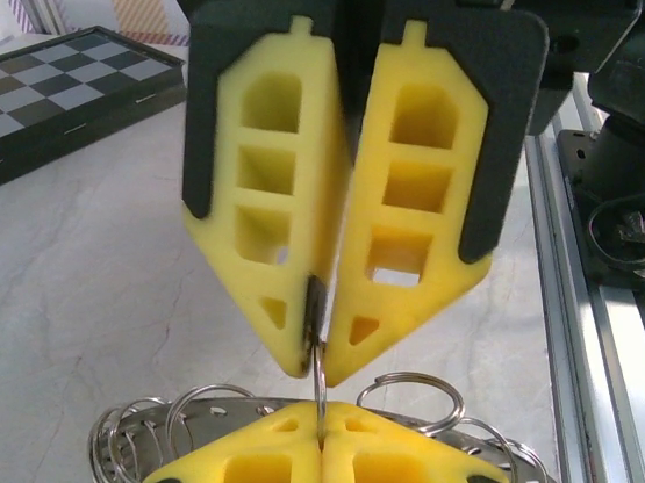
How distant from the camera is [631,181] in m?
0.33

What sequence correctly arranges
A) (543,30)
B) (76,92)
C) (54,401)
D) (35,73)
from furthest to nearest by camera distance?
(35,73) > (76,92) > (54,401) > (543,30)

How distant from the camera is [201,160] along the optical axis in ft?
0.27

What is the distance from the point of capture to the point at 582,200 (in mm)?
364

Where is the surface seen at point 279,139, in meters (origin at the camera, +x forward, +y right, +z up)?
(0.080, -0.008, 0.018)

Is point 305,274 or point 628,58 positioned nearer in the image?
point 305,274

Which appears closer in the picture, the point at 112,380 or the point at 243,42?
the point at 243,42

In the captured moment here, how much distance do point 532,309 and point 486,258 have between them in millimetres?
254

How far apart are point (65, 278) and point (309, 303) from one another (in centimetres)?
30.2

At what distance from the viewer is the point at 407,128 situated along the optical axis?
8.3 cm

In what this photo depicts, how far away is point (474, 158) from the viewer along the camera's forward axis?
7.4cm

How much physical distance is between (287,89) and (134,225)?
1.044ft

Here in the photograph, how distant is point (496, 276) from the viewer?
0.32m

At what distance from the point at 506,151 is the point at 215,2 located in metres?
0.06

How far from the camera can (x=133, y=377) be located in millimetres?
266

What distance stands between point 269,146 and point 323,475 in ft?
0.18

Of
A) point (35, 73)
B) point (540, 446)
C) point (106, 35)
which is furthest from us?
point (106, 35)

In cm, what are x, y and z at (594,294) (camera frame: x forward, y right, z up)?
(31.0, 18.6, -3.6)

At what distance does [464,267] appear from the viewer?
7.6cm

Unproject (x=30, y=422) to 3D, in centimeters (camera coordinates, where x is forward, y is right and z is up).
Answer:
(24.6, -16.2, -10.0)

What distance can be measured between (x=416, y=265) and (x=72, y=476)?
0.23 meters

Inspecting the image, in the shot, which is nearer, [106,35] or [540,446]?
[540,446]

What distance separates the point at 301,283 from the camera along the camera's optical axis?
3.24 inches
